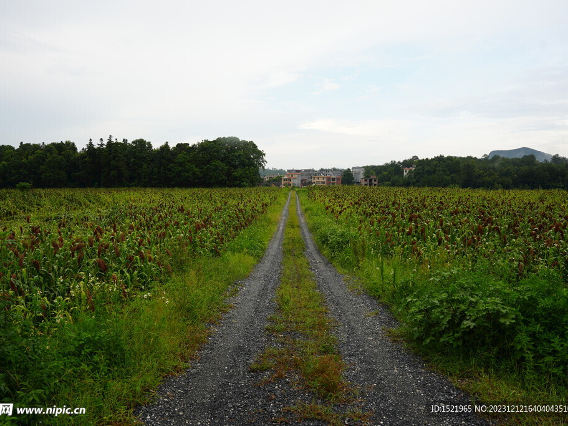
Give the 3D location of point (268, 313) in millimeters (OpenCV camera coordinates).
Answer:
(-347, 2190, 6874)

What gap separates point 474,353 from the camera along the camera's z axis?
489 centimetres

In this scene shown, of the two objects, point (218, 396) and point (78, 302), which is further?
point (78, 302)

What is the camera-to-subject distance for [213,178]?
65.6 meters

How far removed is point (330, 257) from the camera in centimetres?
1212

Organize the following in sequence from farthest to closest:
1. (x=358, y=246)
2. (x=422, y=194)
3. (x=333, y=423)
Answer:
(x=422, y=194) → (x=358, y=246) → (x=333, y=423)

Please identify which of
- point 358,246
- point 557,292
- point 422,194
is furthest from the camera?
point 422,194

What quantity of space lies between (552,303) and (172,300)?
21.3 ft

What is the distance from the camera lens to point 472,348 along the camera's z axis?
4.95 meters

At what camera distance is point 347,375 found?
4597 mm

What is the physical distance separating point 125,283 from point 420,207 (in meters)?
16.3

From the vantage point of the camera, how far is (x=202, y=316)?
6564mm

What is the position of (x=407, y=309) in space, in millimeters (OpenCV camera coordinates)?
(2549, 2004, 6634)

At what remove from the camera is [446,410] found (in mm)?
3900

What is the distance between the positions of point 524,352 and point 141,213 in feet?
55.5

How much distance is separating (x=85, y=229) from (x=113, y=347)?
30.9 ft

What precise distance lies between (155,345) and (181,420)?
156 centimetres

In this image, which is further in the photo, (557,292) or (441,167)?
(441,167)

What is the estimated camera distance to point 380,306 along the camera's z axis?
24.1 feet

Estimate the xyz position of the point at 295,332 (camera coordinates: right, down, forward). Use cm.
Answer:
(21, 225, 596)

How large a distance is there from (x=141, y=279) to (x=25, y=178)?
241 ft

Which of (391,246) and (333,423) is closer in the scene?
(333,423)

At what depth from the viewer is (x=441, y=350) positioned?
16.8 feet
